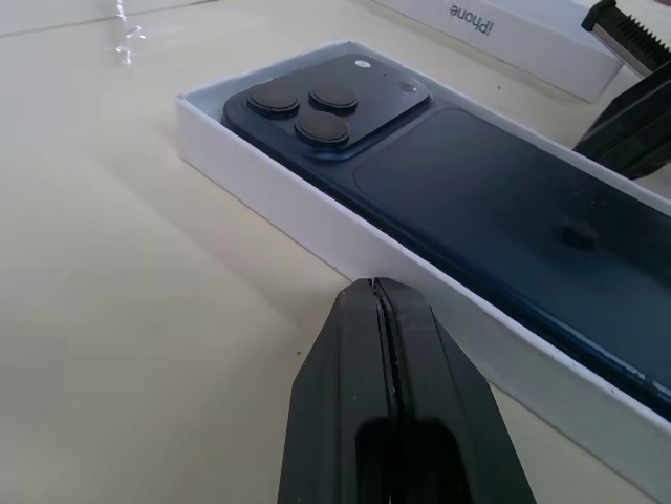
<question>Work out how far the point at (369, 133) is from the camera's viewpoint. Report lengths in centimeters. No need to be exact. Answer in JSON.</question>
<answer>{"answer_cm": 12}</answer>
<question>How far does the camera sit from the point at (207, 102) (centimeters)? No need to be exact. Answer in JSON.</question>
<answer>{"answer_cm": 12}</answer>
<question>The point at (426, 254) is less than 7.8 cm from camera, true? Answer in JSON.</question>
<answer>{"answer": false}</answer>
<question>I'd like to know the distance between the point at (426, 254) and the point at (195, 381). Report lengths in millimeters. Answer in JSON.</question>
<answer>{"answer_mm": 59}</answer>
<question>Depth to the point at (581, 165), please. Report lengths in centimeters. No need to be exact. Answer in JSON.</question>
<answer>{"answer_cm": 14}</answer>
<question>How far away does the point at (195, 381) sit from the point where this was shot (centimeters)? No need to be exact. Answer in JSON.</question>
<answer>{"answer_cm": 9}</answer>
